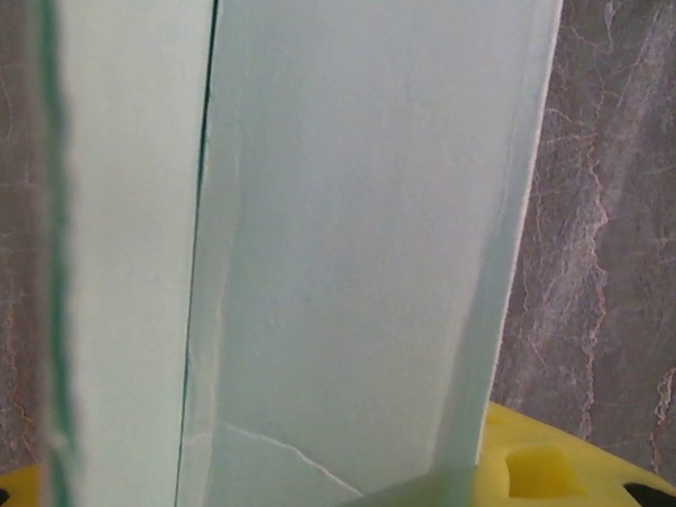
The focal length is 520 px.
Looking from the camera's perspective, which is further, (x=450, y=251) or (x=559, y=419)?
(x=559, y=419)

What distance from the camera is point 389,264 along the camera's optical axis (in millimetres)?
61

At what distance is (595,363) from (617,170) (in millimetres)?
61

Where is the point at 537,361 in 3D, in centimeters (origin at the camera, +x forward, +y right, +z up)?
(17.1, 6.4, -3.5)

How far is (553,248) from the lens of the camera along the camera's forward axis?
0.544 feet

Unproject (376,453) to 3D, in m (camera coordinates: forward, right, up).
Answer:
(0.065, 0.005, -0.025)

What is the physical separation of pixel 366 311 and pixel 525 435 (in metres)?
0.032

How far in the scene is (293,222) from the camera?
0.197 feet

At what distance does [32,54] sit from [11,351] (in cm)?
9.9

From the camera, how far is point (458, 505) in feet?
0.207

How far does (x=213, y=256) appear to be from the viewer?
6.0cm

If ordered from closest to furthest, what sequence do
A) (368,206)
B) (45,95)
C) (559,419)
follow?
1. (368,206)
2. (45,95)
3. (559,419)

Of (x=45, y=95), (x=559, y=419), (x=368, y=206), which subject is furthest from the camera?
(x=559, y=419)

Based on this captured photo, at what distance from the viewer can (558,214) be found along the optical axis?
6.46 inches

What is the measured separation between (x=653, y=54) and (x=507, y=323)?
9.2cm

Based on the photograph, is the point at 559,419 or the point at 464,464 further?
the point at 559,419

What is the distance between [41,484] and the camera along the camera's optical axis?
6.4 cm

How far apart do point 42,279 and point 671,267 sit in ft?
0.664

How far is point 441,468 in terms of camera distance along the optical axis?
0.217 feet

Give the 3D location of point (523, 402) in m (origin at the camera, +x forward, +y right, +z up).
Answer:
(0.173, 0.060, -0.048)

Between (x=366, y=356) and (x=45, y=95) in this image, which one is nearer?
(x=366, y=356)

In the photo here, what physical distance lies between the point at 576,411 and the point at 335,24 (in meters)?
0.159

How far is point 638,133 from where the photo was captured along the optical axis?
0.527 ft
